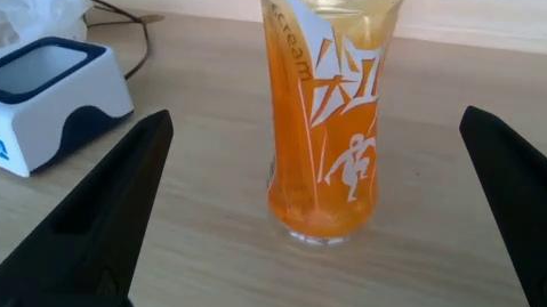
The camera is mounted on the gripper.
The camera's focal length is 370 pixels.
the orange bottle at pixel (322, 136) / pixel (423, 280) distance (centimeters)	11
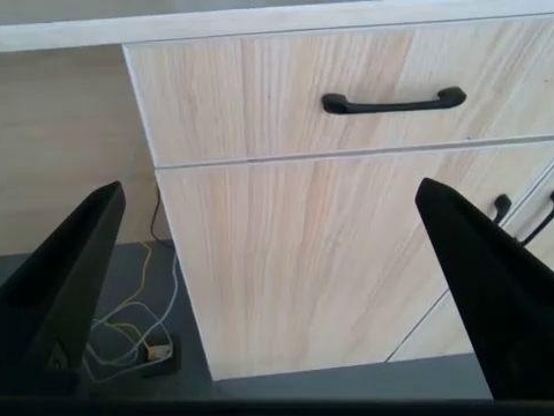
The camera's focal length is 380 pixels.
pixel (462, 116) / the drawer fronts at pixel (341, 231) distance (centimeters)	22
